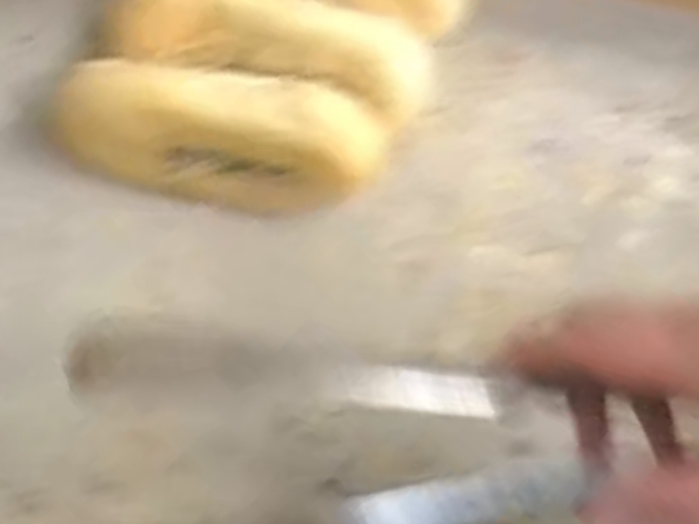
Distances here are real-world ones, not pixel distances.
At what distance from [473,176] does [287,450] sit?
0.159m

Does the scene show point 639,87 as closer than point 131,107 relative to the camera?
No

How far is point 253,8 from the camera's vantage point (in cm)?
46.0

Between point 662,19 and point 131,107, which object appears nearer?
point 131,107

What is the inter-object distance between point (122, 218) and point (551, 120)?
215 mm

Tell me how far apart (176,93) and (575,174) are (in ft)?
0.651

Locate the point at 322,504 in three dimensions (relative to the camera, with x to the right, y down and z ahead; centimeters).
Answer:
(-1.2, 10.9, 47.1)

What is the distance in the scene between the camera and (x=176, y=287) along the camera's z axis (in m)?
0.484

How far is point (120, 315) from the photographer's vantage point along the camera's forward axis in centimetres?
47.9

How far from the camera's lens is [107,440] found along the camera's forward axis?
18.43 inches

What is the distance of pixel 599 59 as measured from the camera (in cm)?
51.7

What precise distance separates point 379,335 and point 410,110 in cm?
10.9

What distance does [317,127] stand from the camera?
0.447 m

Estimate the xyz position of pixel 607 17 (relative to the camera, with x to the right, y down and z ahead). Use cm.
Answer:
(12.3, -11.7, 50.7)

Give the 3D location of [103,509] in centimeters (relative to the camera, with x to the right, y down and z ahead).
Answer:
(-11.0, 11.1, 46.2)

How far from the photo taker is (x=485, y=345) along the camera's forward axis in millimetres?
485

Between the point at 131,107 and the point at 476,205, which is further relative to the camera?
the point at 476,205

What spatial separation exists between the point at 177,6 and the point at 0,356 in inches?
7.10

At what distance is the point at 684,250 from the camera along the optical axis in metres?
0.514

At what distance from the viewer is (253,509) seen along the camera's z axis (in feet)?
1.543

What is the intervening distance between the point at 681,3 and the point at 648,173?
8.1 cm
